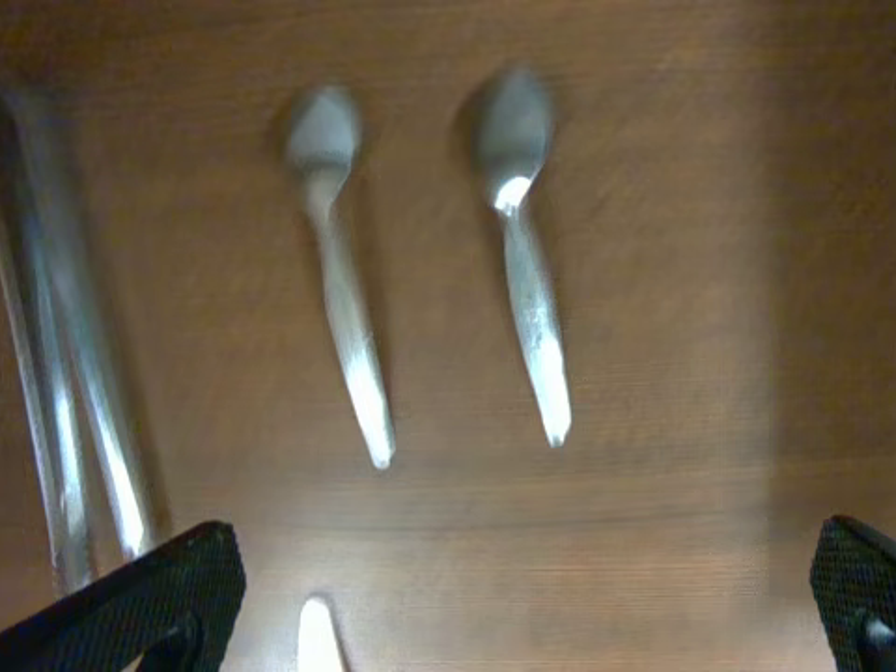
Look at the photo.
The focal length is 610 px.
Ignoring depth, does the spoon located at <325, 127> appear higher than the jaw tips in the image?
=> Yes.
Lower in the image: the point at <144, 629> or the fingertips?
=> In the image, the point at <144, 629> appears lower than the fingertips.
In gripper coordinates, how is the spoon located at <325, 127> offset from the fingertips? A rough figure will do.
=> Go 3 in to the left, 2 in up and 6 in forward.
